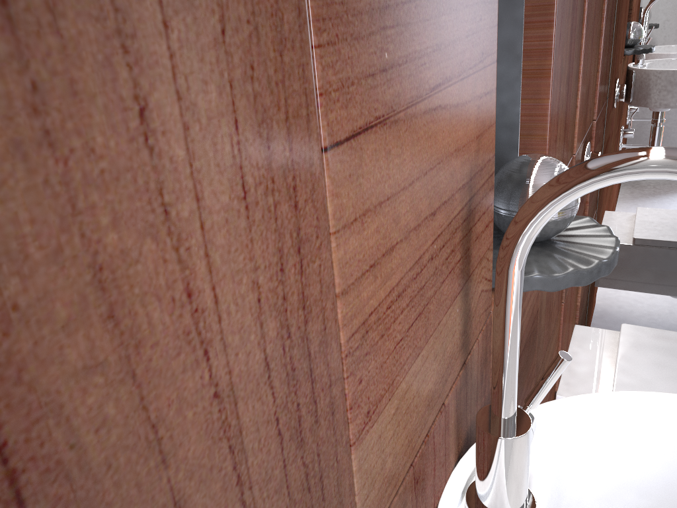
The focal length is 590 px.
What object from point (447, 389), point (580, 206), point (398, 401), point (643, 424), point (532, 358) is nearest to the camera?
point (398, 401)

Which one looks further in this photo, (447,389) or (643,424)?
(643,424)

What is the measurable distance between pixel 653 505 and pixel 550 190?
46 centimetres

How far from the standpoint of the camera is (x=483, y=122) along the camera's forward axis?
0.48m

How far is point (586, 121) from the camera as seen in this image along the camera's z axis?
1.23m

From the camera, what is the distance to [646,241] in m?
1.69

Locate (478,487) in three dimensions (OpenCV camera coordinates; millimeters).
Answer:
(112, 187, 469)

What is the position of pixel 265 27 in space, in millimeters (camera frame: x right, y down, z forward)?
(-25, -78, 203)

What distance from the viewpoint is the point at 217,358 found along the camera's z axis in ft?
0.66

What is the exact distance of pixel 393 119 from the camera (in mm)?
314

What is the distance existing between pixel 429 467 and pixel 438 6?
329 millimetres

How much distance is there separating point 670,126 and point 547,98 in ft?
3.19

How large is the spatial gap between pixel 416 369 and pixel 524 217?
12 cm

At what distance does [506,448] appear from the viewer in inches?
17.1

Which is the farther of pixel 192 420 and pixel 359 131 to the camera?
pixel 359 131

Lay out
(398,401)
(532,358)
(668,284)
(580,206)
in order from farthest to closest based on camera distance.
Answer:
(668,284)
(580,206)
(532,358)
(398,401)

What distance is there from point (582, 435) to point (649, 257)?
1298 millimetres

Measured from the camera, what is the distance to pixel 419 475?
0.43m

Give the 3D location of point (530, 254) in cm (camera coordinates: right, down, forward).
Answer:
(22, 0, 66)

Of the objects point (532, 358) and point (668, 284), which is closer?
point (532, 358)

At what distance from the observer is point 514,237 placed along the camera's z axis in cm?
38

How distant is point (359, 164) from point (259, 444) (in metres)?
0.13

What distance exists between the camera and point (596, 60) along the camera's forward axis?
4.17 ft
